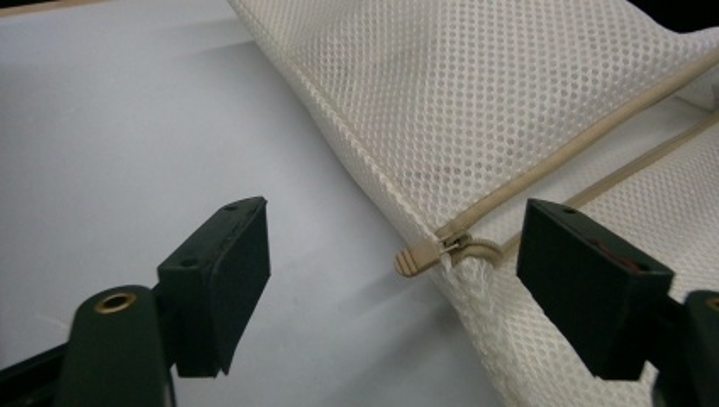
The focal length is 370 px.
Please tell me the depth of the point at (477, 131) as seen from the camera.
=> About 15.7 centimeters.
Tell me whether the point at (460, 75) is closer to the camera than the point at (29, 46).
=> Yes.
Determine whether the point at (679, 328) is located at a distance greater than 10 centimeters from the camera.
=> No.
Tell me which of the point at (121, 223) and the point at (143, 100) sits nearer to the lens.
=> The point at (121, 223).
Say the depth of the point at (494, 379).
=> About 13.8 centimeters.
